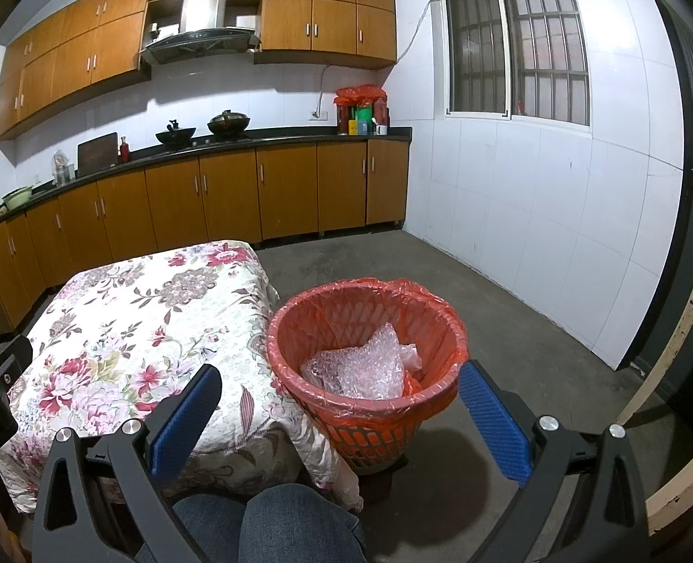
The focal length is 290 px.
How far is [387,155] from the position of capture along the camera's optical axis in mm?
1994

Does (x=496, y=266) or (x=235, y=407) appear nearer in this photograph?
(x=235, y=407)

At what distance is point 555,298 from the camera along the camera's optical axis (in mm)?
1161

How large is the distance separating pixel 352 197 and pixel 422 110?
0.875 m

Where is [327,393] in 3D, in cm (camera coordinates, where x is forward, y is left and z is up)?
(29.1, 2.0, -12.1)

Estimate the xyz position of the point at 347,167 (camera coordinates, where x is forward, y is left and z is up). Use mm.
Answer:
(1931, -9, 815)

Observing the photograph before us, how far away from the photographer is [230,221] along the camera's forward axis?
1.769m

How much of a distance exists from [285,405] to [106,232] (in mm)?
1956

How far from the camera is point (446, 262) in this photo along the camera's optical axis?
5.903 ft

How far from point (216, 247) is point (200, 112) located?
187.2 centimetres

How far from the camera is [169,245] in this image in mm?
1647

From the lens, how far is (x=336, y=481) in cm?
30.7

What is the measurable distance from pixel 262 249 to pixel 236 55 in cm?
167.1

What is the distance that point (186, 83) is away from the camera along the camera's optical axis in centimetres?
159.3

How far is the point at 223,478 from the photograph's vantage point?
251 mm

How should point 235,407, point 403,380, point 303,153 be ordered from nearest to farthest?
point 235,407 → point 403,380 → point 303,153

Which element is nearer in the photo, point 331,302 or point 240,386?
point 240,386

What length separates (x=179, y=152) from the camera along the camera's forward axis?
144.6 centimetres

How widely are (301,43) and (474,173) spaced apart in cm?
154.1

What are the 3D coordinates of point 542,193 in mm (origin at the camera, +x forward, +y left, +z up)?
(1126, -977, 435)

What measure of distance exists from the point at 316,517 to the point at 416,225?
2.163 metres

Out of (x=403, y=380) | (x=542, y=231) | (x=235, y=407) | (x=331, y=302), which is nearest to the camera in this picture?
(x=235, y=407)

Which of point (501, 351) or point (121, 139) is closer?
point (501, 351)
